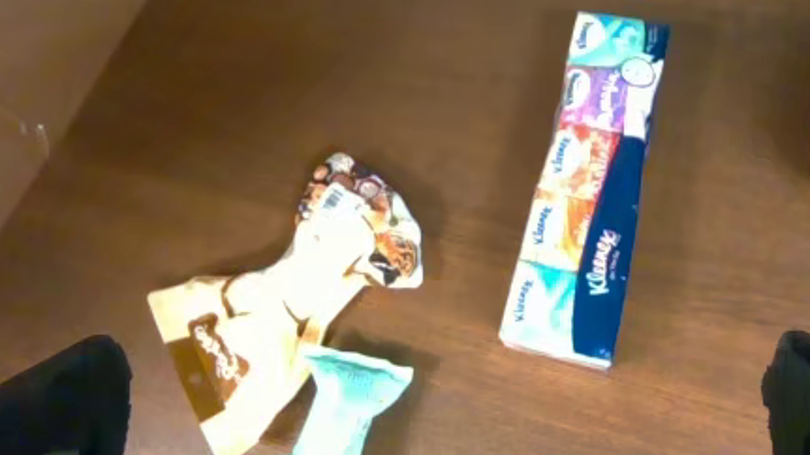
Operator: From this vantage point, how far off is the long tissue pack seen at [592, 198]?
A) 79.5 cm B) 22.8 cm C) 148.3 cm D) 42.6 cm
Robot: D
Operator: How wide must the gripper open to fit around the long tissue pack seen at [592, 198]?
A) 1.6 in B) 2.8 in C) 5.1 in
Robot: B
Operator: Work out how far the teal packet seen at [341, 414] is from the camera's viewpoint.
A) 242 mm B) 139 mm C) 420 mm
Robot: C
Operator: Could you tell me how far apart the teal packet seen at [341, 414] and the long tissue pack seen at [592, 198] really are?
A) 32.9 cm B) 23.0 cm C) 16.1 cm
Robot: B
